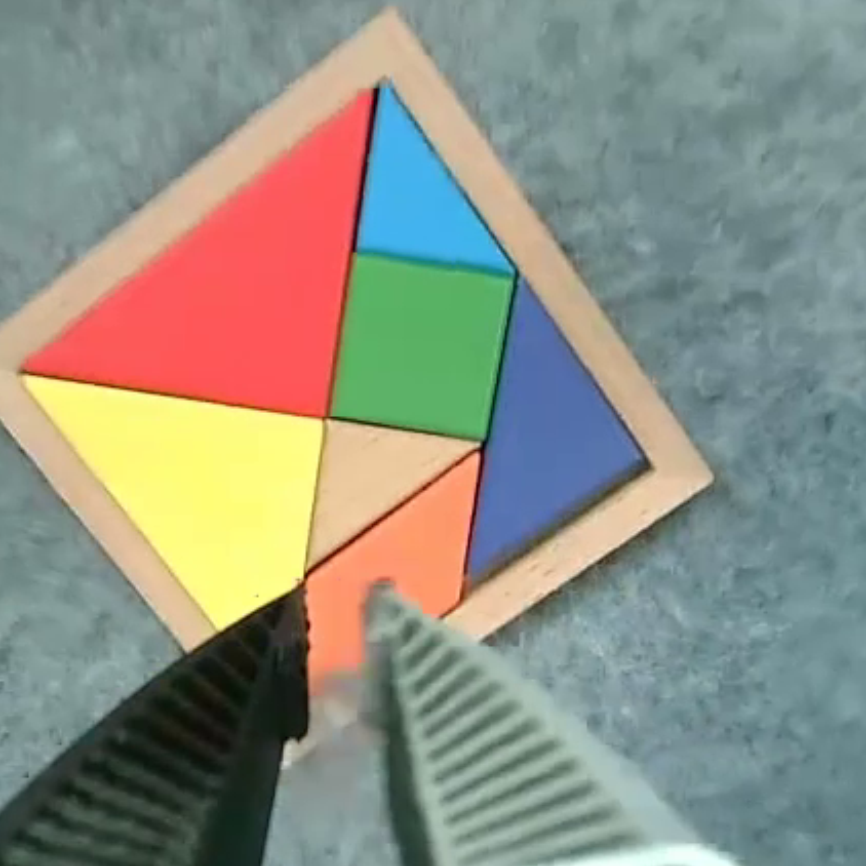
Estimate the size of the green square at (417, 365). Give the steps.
True span ≈ 3.4 cm
Edges: (408, 426), (433, 266)
Apparent span = √((433 − 408)² + (426 − 266)²) = 162 px
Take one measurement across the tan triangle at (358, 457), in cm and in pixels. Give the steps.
True span ≈ 2.3 cm
Edges: (331, 421), (393, 505)
Apparent span = √((393 − 331)² + (505 − 421)²) = 104 px
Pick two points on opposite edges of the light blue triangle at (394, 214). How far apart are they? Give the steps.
True span ≈ 2.3 cm
Edges: (358, 239), (450, 177)
Apparent span = √((450 − 358)² + (239 − 177)²) = 111 px
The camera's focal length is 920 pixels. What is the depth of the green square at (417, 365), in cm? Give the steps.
Distance = focal length × true span ÷ apparent span = 920 × 3.4 ÷ 162 = 19.3 cm
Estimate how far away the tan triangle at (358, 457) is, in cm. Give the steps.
Distance = focal length × true span ÷ apparent span = 920 × 2.3 ÷ 104 = 20.3 cm
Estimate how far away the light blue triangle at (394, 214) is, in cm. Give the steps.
Distance = focal length × true span ÷ apparent span = 920 × 2.3 ÷ 111 = 19.1 cm
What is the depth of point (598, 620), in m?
0.216
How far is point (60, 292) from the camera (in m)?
0.203
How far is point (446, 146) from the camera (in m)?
0.192
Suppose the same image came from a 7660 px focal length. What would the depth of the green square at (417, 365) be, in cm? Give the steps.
Distance = focal length × true span ÷ apparent span = 7660 × 3.4 ÷ 162 = 160.8 cm
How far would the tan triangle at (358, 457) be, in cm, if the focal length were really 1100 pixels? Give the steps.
Distance = focal length × true span ÷ apparent span = 1100 × 2.3 ÷ 104 = 24.3 cm
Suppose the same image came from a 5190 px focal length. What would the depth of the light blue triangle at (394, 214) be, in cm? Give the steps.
Distance = focal length × true span ÷ apparent span = 5190 × 2.3 ÷ 111 = 107.5 cm
